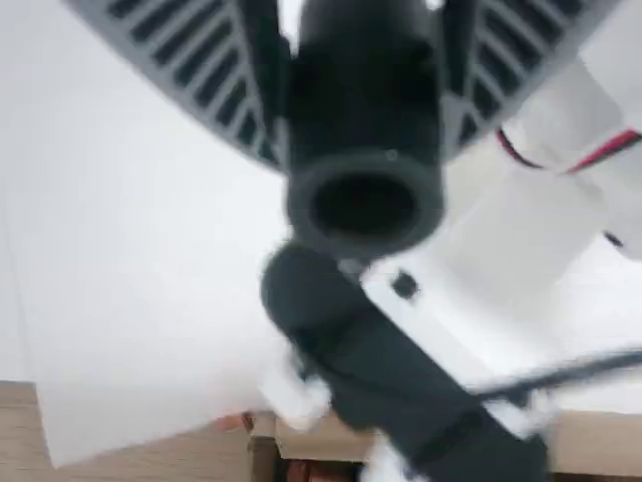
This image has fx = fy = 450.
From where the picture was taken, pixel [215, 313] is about 0.315 m away.
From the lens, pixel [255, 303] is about 0.309 m away.
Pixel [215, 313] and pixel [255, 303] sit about 0.030 m from each other.
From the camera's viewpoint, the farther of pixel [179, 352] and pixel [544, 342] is pixel [179, 352].
